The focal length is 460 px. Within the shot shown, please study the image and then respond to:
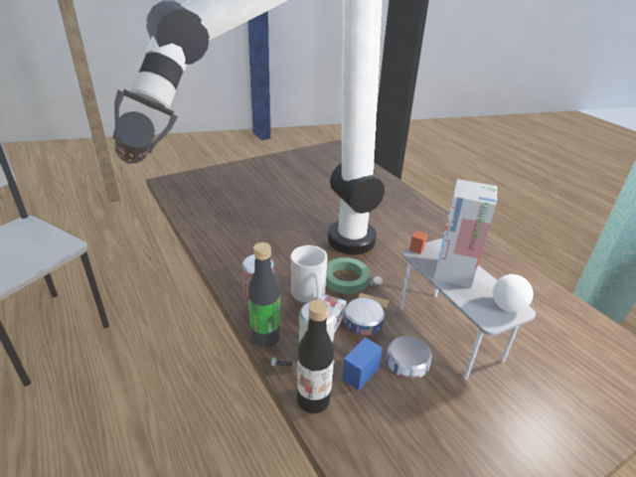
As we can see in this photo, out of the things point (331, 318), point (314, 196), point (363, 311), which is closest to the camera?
point (331, 318)

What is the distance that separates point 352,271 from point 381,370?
306 mm

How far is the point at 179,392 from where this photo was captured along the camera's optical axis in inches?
73.32

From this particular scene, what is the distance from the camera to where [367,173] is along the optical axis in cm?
110.9

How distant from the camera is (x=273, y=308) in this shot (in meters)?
0.892

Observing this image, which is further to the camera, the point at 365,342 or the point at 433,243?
the point at 433,243

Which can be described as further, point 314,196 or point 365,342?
point 314,196

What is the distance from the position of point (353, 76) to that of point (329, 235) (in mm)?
424

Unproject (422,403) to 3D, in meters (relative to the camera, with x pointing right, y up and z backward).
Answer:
(0.192, -0.303, -0.847)

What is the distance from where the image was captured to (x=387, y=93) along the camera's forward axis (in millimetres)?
2599

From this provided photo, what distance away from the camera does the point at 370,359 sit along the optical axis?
0.853m

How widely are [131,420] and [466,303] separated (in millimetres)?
1444

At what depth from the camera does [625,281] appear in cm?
199.3

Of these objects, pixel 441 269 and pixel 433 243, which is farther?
pixel 433 243

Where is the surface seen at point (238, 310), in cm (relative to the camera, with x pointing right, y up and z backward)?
(-17.6, -16.0, -102.8)

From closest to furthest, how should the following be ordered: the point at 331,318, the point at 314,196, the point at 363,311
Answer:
the point at 331,318 → the point at 363,311 → the point at 314,196

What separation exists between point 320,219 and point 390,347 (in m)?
0.534

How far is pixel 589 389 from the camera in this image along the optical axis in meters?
0.889

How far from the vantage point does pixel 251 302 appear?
2.901ft

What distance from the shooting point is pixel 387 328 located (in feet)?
3.281

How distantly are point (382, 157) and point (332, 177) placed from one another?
5.553 ft

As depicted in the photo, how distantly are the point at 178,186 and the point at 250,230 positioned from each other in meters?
0.351

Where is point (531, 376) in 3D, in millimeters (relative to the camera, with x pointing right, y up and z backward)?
(419, -270, -909)
